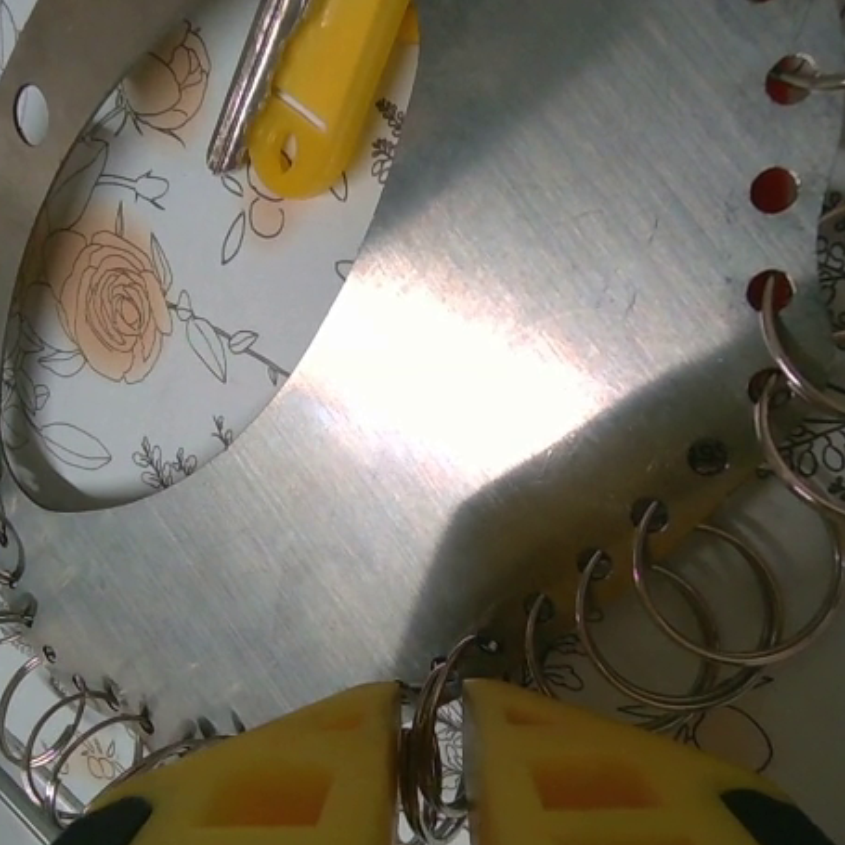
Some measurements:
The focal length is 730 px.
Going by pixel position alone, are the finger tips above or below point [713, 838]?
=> Above.
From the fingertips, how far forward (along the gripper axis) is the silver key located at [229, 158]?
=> 4.8 centimetres.
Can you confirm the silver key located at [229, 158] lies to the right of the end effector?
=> No.
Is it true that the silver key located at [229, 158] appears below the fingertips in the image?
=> No.
